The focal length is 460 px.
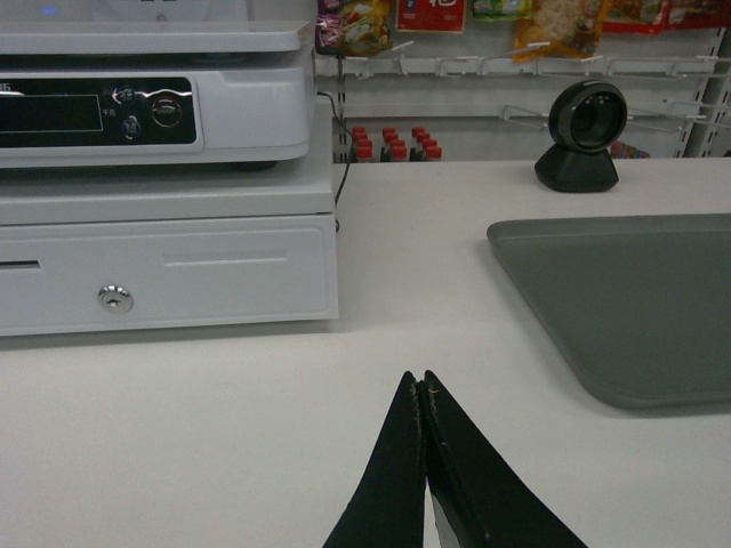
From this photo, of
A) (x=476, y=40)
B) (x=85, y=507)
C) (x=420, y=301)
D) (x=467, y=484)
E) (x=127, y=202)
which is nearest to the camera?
(x=467, y=484)

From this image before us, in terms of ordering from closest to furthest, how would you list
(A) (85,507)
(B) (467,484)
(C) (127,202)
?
(B) (467,484)
(A) (85,507)
(C) (127,202)

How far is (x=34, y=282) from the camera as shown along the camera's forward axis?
0.970 ft

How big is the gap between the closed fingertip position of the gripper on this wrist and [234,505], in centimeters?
16.9

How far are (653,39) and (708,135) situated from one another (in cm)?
31.7

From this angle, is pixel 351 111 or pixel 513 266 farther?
pixel 351 111

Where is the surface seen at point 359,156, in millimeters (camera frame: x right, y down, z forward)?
(-26, -252, 935)

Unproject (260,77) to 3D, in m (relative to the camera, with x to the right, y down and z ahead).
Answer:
(-0.064, -0.118, 0.266)

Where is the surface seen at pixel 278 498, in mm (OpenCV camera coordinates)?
(-46, 107, 227)

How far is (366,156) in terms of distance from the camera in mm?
929

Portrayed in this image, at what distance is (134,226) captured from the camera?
0.929ft

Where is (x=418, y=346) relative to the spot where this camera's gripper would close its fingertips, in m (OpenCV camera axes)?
(0.024, 0.024, 0.231)

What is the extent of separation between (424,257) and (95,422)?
0.301 m

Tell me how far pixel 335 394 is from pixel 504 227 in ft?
0.895

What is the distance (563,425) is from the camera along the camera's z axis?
0.265 metres

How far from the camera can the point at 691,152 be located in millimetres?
1235

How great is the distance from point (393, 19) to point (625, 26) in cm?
52.6

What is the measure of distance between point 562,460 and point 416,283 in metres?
0.200

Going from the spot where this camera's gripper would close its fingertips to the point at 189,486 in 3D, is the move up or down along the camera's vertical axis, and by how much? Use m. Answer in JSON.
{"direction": "down", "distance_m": 0.082}

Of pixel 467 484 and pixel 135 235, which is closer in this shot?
pixel 467 484

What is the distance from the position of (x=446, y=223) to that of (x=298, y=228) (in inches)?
10.68

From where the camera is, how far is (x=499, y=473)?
71mm

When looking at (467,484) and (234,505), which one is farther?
(234,505)

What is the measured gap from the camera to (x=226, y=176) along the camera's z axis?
30.9cm

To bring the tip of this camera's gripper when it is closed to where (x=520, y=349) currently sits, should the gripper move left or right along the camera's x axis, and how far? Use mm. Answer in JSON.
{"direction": "right", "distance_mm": 96}

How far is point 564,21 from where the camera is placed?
1.011 metres

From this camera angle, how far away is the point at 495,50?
108.0 centimetres
